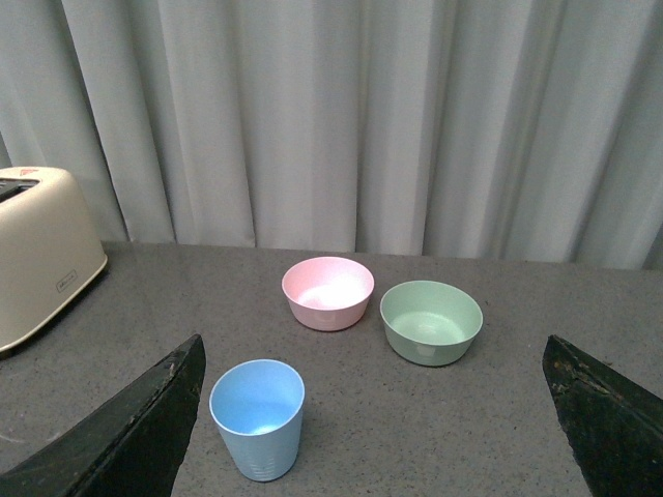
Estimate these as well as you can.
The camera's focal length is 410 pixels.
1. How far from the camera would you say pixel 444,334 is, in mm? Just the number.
507
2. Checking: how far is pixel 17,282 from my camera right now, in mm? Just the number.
473
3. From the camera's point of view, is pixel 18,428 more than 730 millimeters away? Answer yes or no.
no
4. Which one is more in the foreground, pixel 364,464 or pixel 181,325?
pixel 364,464
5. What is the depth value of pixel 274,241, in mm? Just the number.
709
